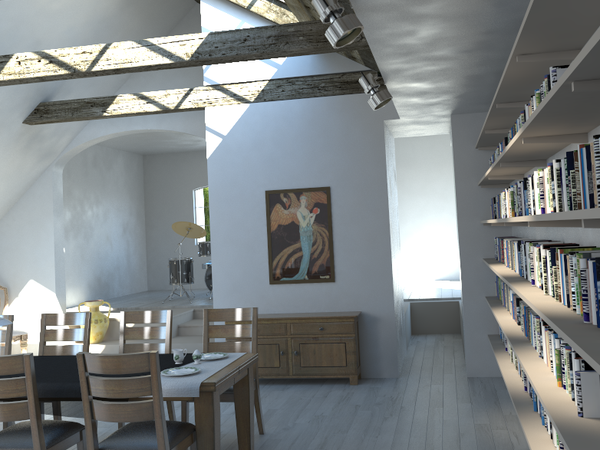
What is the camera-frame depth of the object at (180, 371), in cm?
432.2
